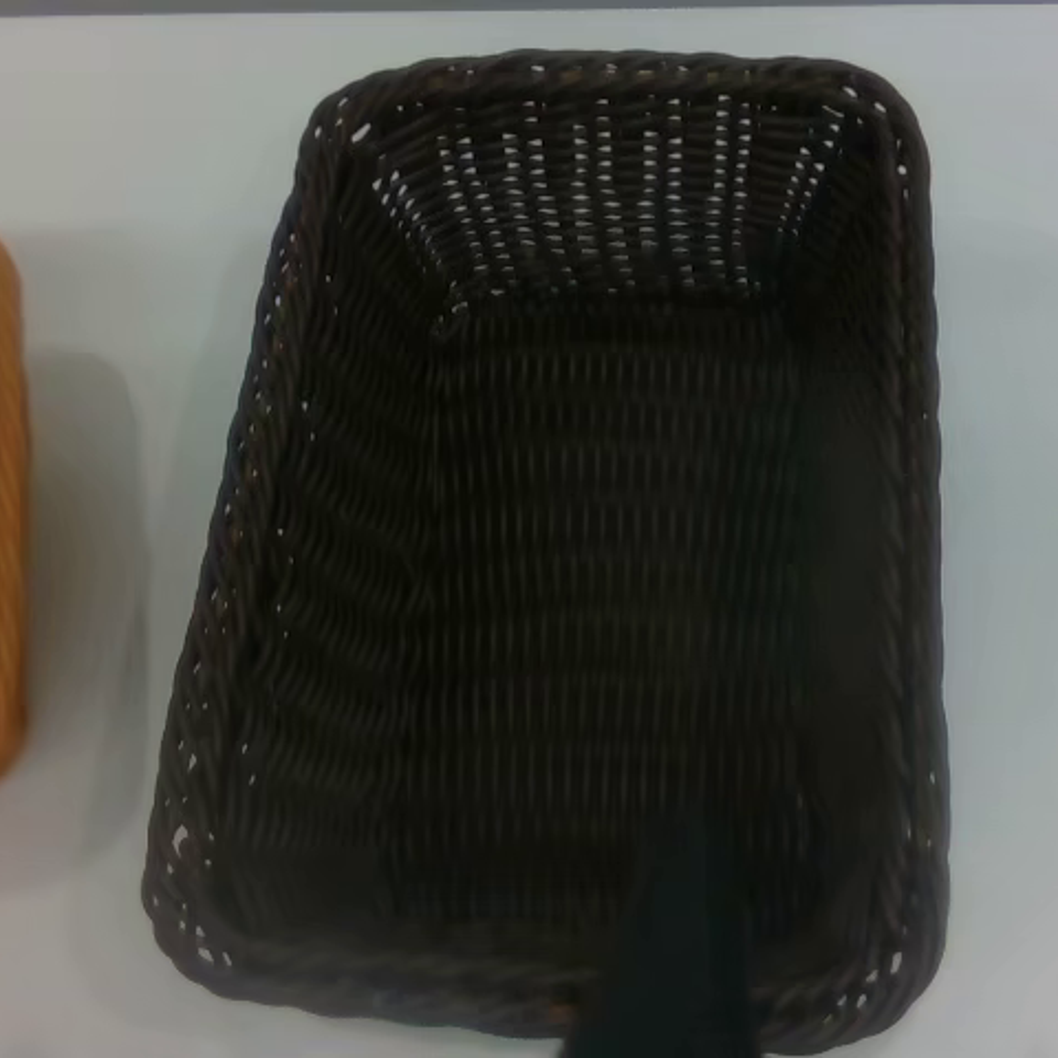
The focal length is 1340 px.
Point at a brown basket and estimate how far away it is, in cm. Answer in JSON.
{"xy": [571, 567], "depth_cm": 45.3}
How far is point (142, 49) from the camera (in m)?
0.603
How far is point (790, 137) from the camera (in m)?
0.441
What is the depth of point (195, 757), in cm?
35.2
